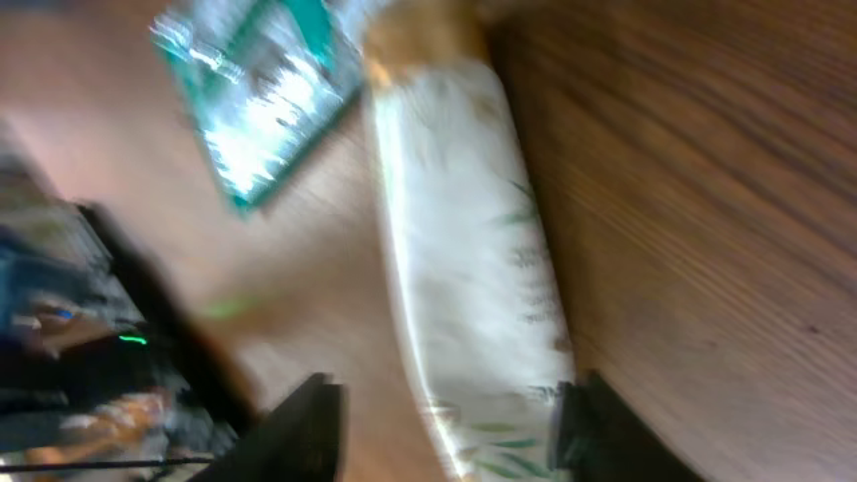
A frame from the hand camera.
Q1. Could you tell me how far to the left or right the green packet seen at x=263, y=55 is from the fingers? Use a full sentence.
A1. The left/right displacement of the green packet seen at x=263, y=55 relative to the tool tip is 3.6 in to the left.

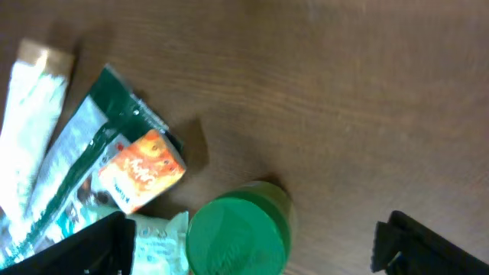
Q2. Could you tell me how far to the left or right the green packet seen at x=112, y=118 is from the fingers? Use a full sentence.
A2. The left/right displacement of the green packet seen at x=112, y=118 relative to the tool tip is 5.8 in to the left.

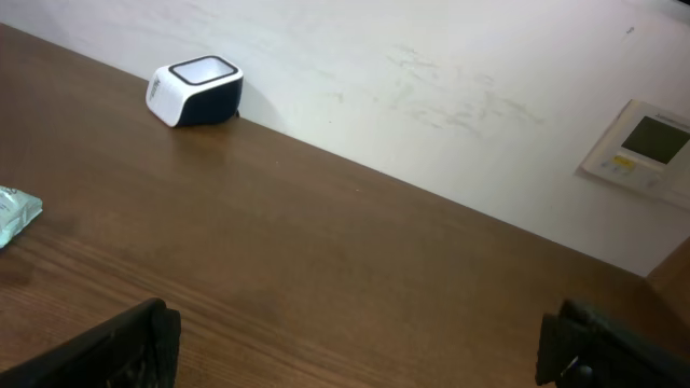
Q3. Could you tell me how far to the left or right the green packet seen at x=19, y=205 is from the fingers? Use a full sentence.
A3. The left/right displacement of the green packet seen at x=19, y=205 relative to the tool tip is 9.8 in to the left.

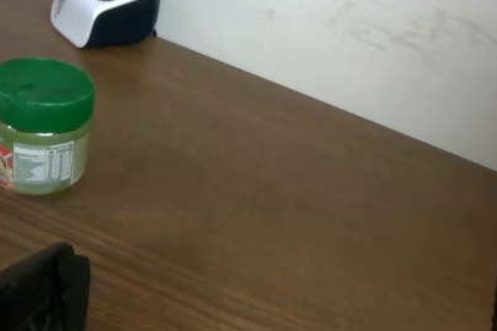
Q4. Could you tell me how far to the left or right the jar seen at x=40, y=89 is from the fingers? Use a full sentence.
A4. The left/right displacement of the jar seen at x=40, y=89 relative to the tool tip is 6.2 in to the left.

